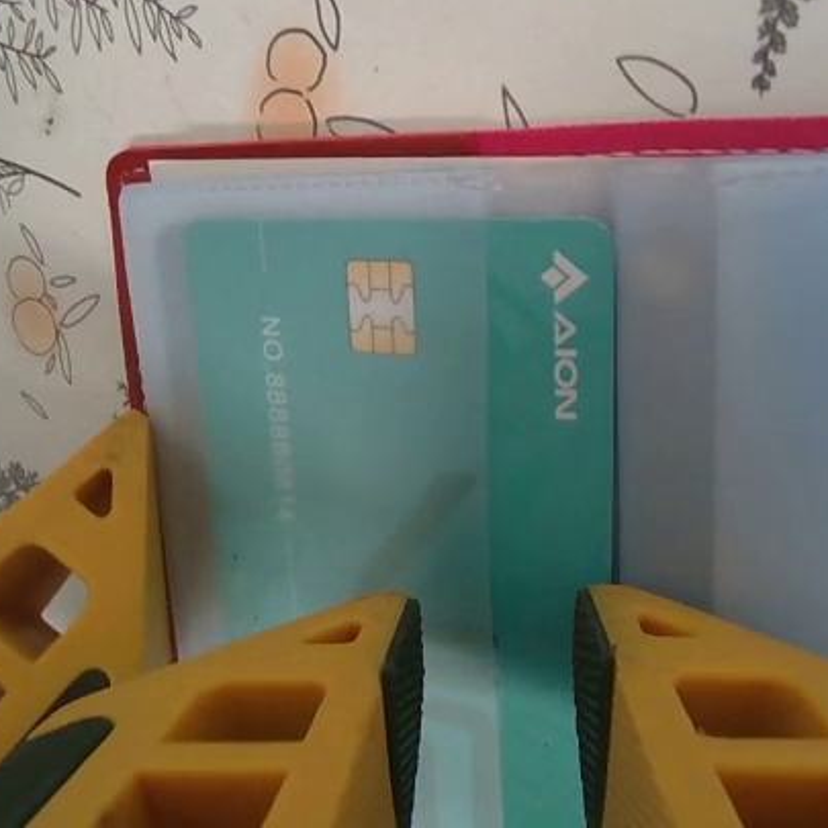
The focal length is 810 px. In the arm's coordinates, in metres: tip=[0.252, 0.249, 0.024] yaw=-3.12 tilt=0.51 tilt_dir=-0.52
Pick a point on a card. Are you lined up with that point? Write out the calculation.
Card: at (452, 379)
Going straight down, the gripper lands at: (510, 616)
Gap right in the picture ~ -0.006 m
Gap up in the picture ~ 0.028 m
Picture right, in the arm's axes = (cos(yaw), sin(yaw)) = (cos(-3.12), sin(-3.12)) = (-1.000, -0.022)
Picture up, in the arm's axes = (-sin(yaw), cos(yaw)) = (0.022, -1.000)
Move = gap right * picture right + gap up * picture up = -0.006 * (-1.000, -0.022) + 0.028 * (0.022, -1.000) = (0.007, -0.028) m
Target = tip + move = (0.252, 0.249) + (0.007, -0.028) = (0.259, 0.221) m
Length of the move = sqrt(0.007**2 + (-0.028)**2) = 0.029 m
Lined up (within 0.02 m)? 0.029 >= 0.02, so no
